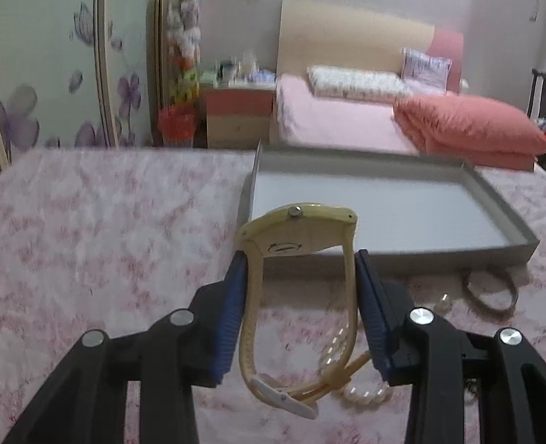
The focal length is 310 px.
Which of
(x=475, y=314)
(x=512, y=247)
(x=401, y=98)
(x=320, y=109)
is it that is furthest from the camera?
(x=401, y=98)

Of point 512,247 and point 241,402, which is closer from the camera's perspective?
point 241,402

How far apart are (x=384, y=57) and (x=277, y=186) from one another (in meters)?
2.057

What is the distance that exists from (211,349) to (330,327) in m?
0.177

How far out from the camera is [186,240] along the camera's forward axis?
30.2 centimetres

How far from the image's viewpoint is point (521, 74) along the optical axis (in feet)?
6.405

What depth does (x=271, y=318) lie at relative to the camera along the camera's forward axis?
0.237 m

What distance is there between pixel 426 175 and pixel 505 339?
413mm

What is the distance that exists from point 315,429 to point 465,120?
129.8cm

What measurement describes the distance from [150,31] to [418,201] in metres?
2.089

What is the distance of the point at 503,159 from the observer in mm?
1107

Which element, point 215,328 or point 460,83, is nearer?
point 215,328

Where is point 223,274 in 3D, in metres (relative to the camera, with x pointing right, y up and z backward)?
(-0.044, -0.047, -0.270)

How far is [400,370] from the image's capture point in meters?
0.063

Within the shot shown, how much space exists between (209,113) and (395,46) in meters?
1.424

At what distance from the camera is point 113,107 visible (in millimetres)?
1376

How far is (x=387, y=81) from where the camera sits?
5.878ft

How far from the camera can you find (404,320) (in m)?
0.075

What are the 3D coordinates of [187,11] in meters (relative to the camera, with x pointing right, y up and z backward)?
(-0.594, 1.319, -1.597)

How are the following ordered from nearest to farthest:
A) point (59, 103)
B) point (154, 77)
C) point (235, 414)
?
point (235, 414)
point (59, 103)
point (154, 77)

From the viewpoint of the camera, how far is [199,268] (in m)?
0.273

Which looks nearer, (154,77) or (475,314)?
(475,314)

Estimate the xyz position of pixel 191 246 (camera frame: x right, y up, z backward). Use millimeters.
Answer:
(-80, -25, -295)
